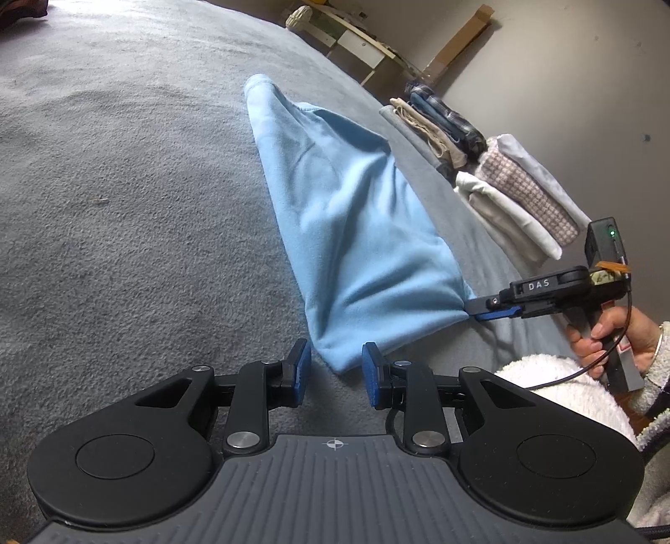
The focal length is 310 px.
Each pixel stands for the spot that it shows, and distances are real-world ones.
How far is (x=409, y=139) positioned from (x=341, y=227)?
0.580 metres

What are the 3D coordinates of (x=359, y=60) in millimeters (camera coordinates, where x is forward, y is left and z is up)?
(1312, -115, 1101)

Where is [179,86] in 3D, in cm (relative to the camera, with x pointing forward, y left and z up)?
(22.9, 14.8, 18.1)

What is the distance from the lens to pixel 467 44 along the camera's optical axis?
1.332 metres

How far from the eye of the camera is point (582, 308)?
0.237 meters

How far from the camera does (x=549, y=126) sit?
1315mm

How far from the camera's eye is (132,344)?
0.106m

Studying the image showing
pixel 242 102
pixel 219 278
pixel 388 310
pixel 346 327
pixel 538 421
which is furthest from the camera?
pixel 242 102

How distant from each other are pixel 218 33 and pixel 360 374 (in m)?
0.608

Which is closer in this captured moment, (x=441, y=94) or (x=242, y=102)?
(x=242, y=102)

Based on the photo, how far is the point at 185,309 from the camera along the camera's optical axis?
0.132m

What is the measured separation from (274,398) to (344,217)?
0.163 m

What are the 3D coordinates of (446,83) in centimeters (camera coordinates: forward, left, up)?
(151.4, -65.0, 115.1)

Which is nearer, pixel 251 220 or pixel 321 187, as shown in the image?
pixel 251 220

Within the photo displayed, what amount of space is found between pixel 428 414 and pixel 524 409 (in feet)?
0.086

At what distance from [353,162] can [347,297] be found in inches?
6.95

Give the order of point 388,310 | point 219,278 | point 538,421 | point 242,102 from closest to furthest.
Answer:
point 538,421
point 219,278
point 388,310
point 242,102

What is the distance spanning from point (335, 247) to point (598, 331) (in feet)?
0.846

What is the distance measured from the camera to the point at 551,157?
137.0 cm

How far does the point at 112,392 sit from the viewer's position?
9.2 cm

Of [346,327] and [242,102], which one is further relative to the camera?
[242,102]

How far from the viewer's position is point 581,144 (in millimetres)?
1249

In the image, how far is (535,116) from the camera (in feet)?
4.387
